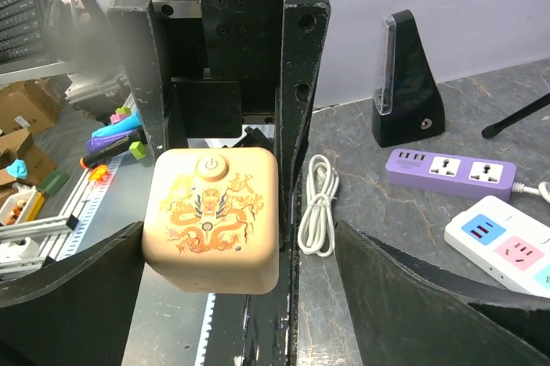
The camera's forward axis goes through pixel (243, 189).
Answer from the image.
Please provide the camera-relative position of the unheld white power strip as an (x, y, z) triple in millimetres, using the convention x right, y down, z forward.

(308, 72, 369)

